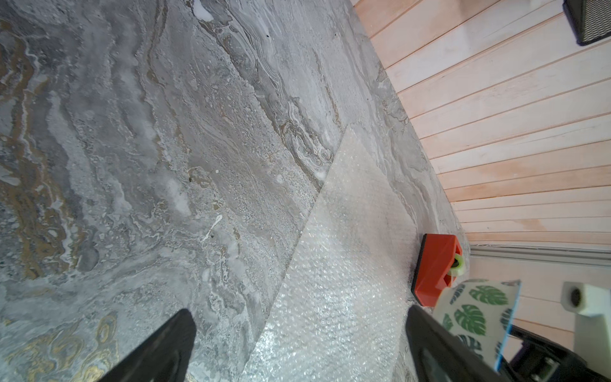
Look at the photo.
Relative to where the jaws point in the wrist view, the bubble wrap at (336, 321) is 8 inches down.
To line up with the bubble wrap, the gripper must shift right.
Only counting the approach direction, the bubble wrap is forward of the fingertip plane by 5 inches.
